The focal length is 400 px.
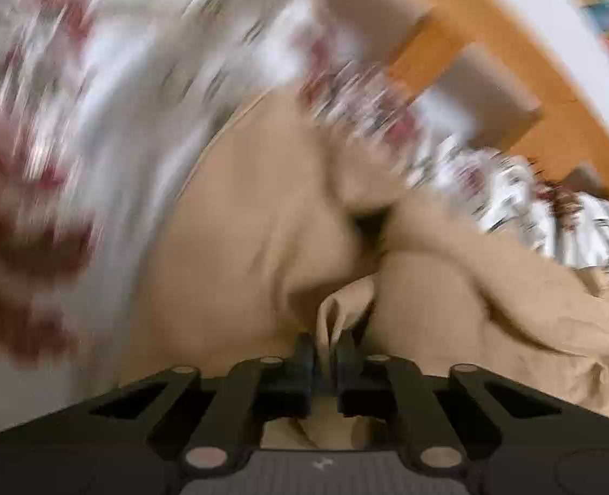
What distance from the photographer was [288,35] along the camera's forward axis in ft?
0.83

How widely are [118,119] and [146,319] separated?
3.44 inches

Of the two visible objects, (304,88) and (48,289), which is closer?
(48,289)

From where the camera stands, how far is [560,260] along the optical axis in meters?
0.35

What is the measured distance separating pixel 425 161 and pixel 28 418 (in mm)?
319

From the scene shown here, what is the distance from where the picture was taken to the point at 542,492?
1.73 inches

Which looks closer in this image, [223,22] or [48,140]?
[48,140]

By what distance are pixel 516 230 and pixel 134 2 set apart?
1.185 feet

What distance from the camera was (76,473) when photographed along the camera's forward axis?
5.0 cm

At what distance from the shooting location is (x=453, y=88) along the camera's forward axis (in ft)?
1.23

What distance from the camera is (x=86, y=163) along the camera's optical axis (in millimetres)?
145

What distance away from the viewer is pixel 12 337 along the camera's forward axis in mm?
113

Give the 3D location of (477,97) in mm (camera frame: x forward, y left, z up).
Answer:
(384, -187, 163)

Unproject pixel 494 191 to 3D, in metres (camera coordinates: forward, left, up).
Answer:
(0.361, -0.187, 0.055)

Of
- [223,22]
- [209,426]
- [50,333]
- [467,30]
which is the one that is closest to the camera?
[209,426]

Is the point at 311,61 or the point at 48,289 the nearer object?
the point at 48,289

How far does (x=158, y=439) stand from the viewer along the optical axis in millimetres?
66

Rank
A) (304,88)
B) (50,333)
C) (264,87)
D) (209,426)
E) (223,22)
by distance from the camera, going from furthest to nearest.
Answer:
1. (304,88)
2. (264,87)
3. (223,22)
4. (50,333)
5. (209,426)

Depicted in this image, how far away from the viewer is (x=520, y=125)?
405 mm

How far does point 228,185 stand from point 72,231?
6.7cm

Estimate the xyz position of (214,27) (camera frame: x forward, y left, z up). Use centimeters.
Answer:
(19.8, 5.2, 12.4)
